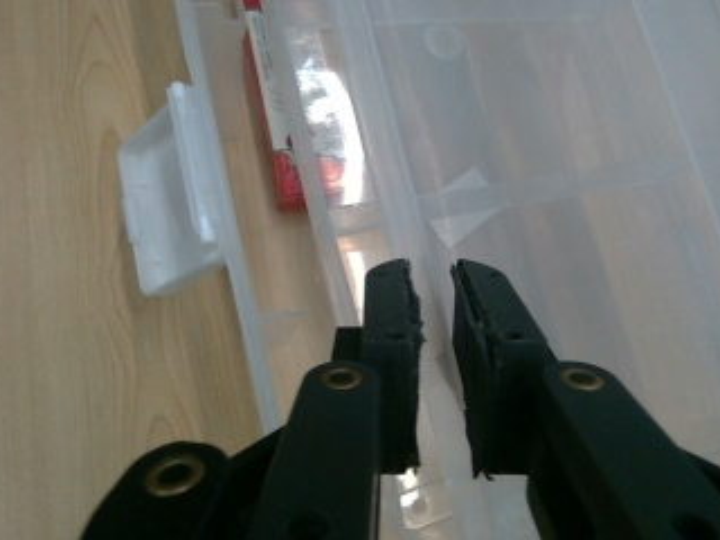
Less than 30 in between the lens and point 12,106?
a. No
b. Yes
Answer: b. Yes
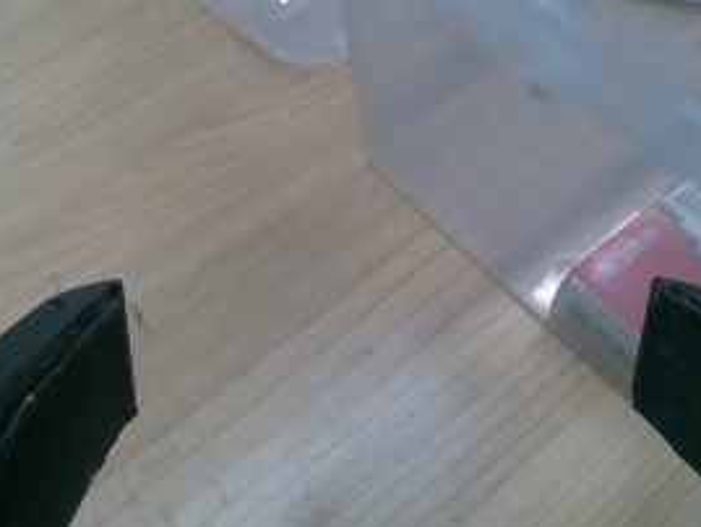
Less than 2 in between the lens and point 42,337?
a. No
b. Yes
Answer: a. No
